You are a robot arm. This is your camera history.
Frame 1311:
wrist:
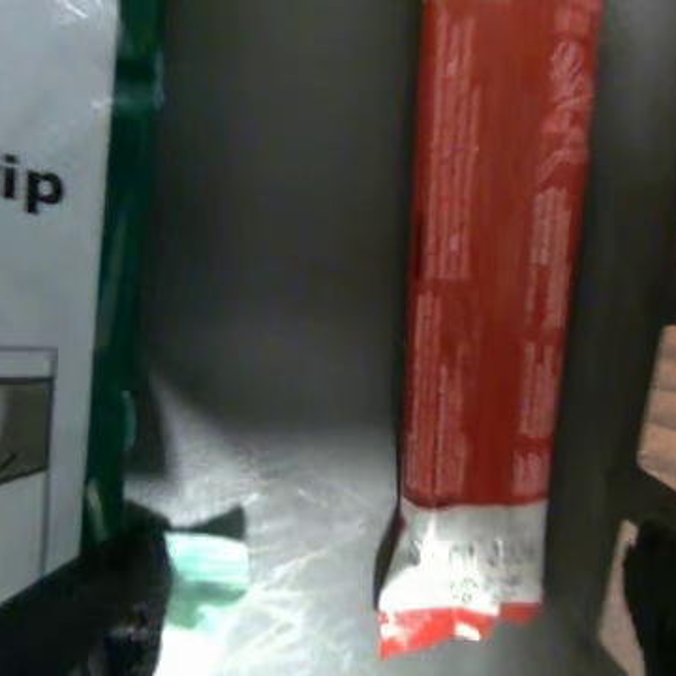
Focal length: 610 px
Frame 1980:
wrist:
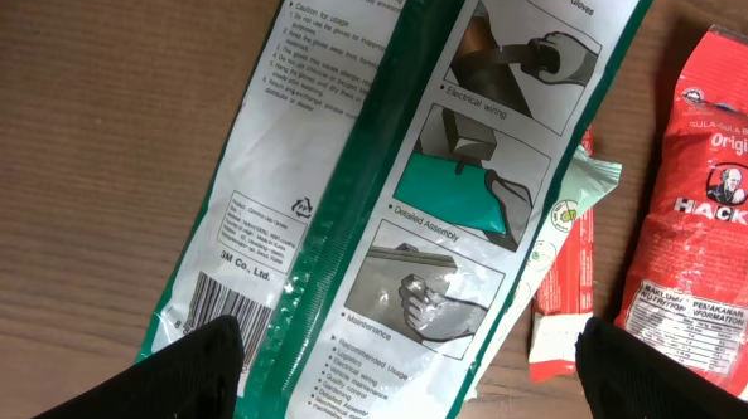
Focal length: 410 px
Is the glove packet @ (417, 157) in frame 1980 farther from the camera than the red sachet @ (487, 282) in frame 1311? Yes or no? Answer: Yes.
